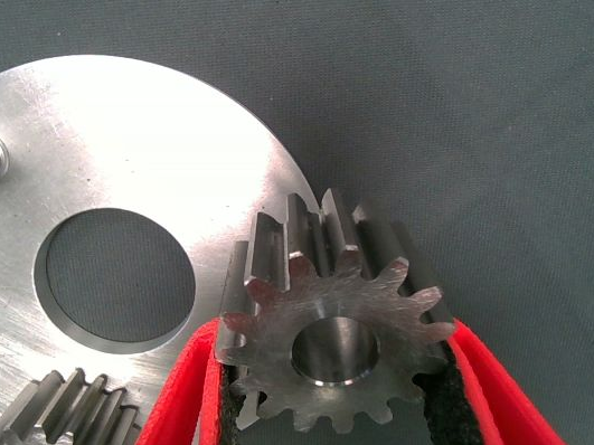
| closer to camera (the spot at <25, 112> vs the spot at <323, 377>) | the spot at <323, 377> |
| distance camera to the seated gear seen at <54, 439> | 11.9 cm |
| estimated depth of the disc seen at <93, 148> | 12.0 cm |
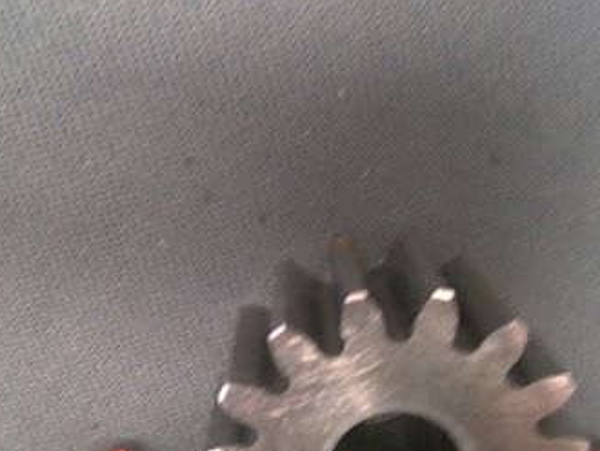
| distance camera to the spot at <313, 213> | 9.1 cm |
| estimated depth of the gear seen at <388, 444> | 8.7 cm |
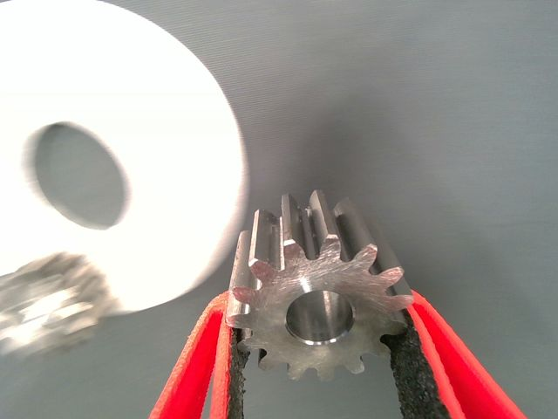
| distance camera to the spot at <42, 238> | 15.4 cm |
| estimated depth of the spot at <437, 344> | 7.0 cm |
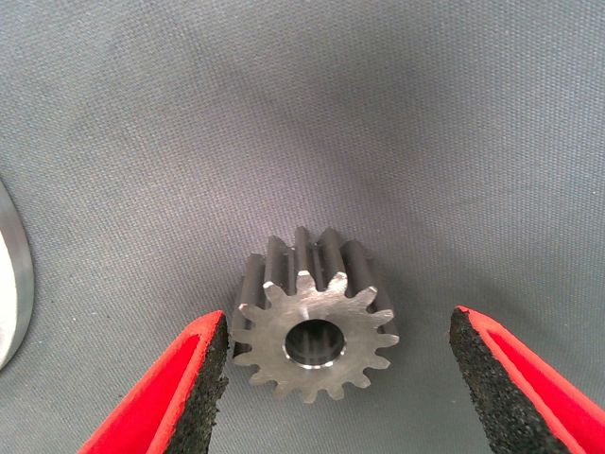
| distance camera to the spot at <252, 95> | 8.7 cm |
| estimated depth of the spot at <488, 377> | 7.7 cm |
